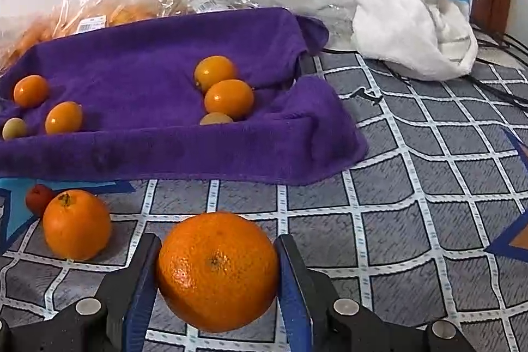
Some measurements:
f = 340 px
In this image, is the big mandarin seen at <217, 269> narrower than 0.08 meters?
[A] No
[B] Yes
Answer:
[B] Yes
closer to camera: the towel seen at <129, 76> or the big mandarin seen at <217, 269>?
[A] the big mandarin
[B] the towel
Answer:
[A] the big mandarin
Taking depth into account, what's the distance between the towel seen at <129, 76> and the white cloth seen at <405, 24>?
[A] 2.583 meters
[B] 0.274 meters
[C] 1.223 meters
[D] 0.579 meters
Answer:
[B] 0.274 meters
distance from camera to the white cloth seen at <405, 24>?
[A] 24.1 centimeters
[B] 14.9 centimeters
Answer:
[A] 24.1 centimeters
